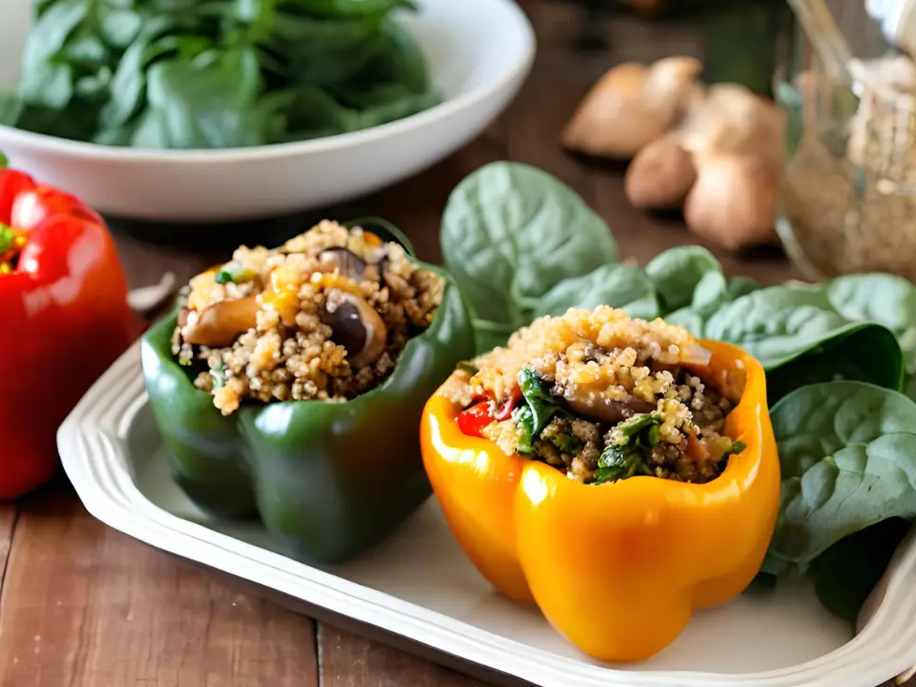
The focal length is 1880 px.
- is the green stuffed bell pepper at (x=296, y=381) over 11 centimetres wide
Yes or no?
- no
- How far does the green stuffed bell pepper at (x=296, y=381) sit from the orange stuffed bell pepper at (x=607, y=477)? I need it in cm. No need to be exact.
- 9 centimetres
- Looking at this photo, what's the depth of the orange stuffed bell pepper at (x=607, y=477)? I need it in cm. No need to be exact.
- 47 centimetres
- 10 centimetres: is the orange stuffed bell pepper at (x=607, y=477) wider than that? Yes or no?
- no
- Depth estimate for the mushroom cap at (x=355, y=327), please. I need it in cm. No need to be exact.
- 51 centimetres
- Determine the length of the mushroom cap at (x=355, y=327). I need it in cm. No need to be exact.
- 2 centimetres
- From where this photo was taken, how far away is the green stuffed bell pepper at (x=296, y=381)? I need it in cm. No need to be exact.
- 50 centimetres
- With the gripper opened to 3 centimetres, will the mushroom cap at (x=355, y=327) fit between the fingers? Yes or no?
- yes
